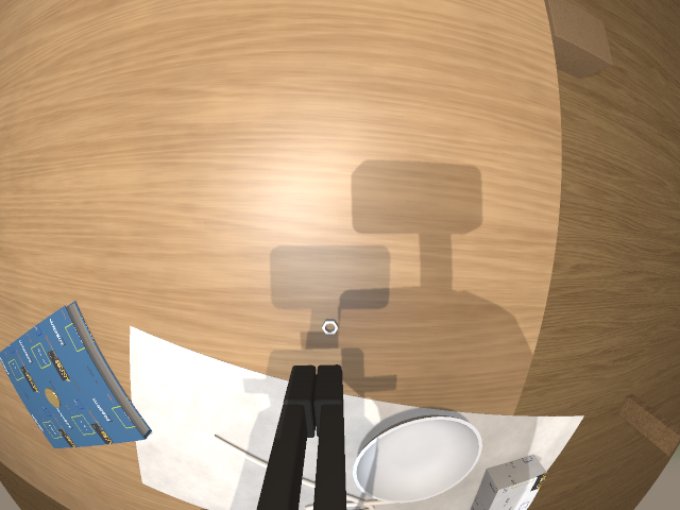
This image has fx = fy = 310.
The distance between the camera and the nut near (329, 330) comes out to 20.8 centimeters.
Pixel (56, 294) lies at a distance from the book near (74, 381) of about 8.5 centimeters.
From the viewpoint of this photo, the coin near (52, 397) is 20.1 centimeters away.
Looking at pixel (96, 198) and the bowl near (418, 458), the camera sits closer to pixel (96, 198).
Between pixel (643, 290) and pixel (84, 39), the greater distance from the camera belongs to pixel (643, 290).
